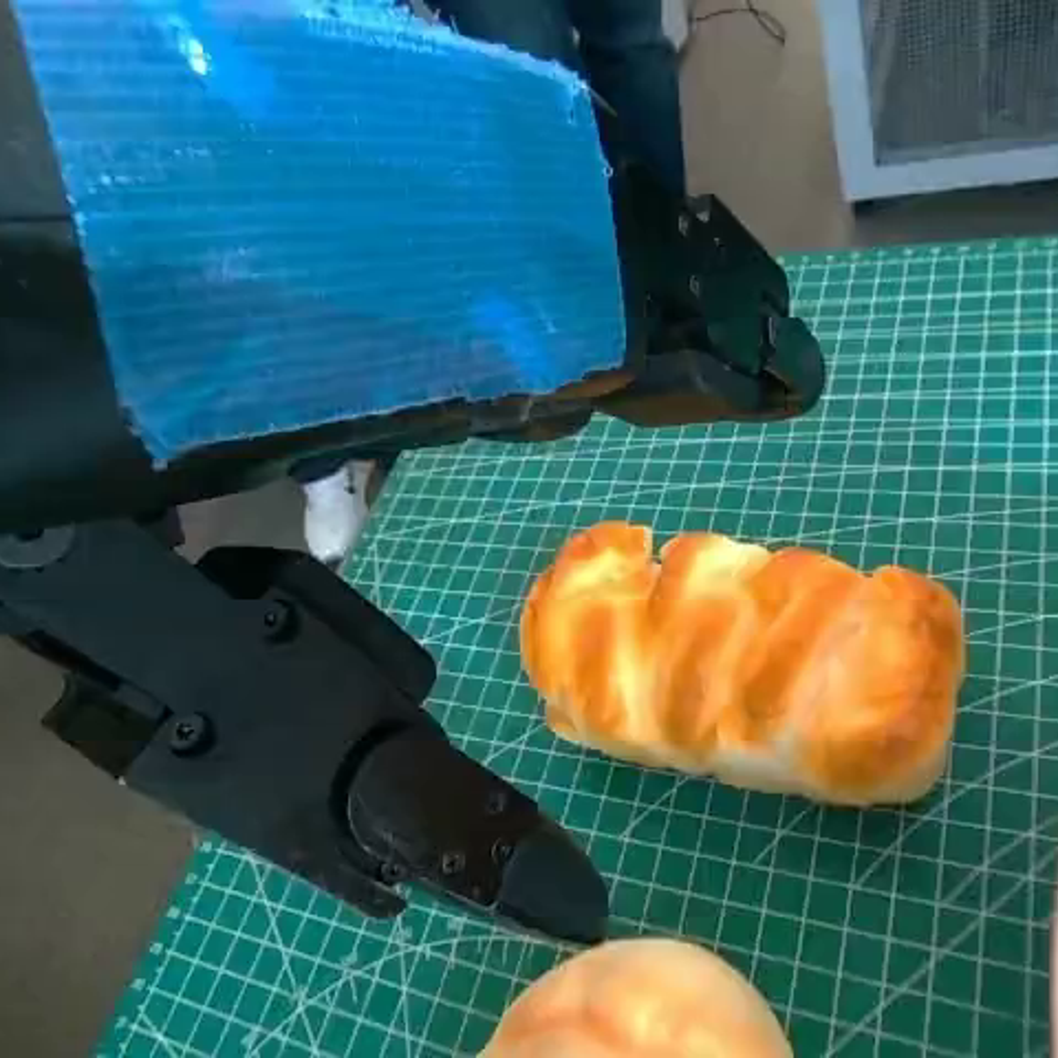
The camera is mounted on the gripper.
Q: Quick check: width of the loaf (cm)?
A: 5.9
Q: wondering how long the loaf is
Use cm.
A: 10.6
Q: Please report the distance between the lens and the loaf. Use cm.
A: 19.7
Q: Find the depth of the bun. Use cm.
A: 16.3
